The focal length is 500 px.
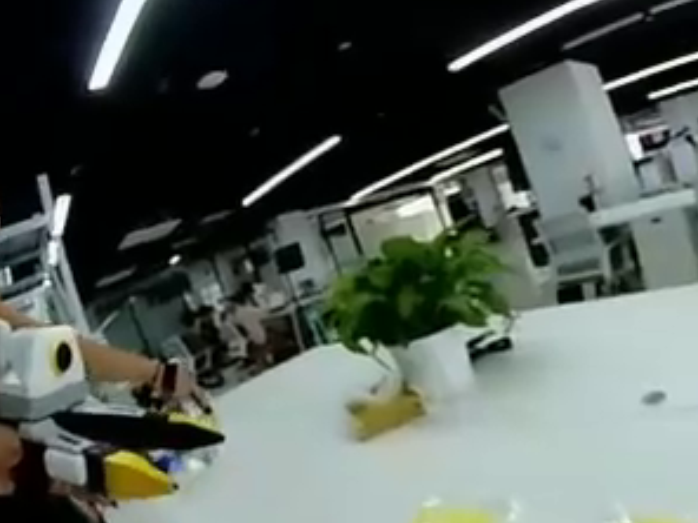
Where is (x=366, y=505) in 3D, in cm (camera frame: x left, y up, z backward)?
(-1.8, -32.7, -61.6)

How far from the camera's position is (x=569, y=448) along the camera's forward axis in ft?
1.80

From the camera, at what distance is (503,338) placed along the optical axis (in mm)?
1110

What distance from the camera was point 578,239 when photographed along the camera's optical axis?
3.44 m

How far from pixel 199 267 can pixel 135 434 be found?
5.94 m

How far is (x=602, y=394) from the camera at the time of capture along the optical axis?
66.0 centimetres

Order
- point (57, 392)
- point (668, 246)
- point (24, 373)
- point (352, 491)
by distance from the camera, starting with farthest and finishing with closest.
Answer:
point (668, 246), point (352, 491), point (57, 392), point (24, 373)

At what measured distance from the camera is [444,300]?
2.928 ft

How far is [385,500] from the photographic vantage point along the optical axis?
2.001 feet

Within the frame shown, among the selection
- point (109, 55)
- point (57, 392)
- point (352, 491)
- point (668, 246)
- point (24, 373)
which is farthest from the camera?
point (668, 246)

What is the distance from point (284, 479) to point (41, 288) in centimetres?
202.1

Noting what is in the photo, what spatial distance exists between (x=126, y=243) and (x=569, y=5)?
5.36m

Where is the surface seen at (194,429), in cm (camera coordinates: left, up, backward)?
(12.3, -12.6, -35.9)

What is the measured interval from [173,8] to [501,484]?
9.834ft

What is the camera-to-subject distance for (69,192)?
165.05 inches

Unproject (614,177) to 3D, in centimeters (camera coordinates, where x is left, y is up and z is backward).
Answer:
(-286.9, 100.9, -489.9)

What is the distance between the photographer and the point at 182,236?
6.01 meters

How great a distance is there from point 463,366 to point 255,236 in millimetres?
5319

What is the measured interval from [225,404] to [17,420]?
4.898 feet

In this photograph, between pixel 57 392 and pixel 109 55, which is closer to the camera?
pixel 57 392

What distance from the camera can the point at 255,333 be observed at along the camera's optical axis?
590.6cm

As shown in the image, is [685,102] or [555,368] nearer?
[555,368]

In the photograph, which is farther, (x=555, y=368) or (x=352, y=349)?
(x=352, y=349)
